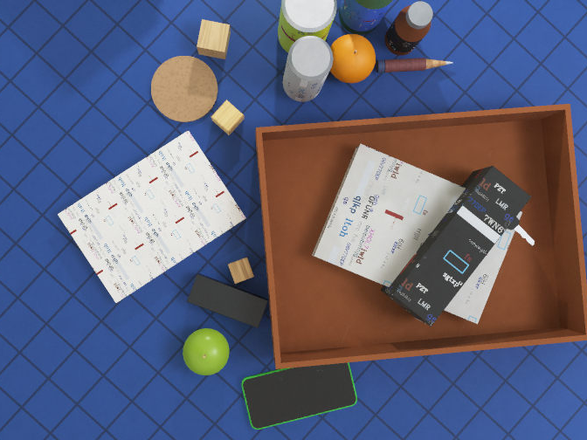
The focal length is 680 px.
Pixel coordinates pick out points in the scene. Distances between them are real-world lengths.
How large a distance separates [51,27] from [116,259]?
0.32 metres

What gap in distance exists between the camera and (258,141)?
848mm

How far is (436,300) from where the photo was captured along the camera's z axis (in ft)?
2.79

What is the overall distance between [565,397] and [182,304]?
0.54 metres

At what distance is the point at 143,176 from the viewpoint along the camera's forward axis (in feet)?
2.94

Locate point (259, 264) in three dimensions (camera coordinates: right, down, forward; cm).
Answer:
(-4.5, 5.9, 91.9)

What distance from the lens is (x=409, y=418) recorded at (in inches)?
36.49

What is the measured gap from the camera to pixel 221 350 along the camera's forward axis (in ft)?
2.84

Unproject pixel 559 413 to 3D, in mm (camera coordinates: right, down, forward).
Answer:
(363, 264, 940)

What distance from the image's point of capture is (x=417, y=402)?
0.93m

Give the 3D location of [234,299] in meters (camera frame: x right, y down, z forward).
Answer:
(-0.077, 0.103, 0.889)

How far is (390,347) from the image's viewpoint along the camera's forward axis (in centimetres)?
88.7

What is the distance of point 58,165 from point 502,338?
62.7cm

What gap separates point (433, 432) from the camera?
928mm

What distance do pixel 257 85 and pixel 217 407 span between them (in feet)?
1.43

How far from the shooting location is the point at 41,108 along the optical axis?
0.91 meters

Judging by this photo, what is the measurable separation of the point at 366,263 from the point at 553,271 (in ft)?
0.87
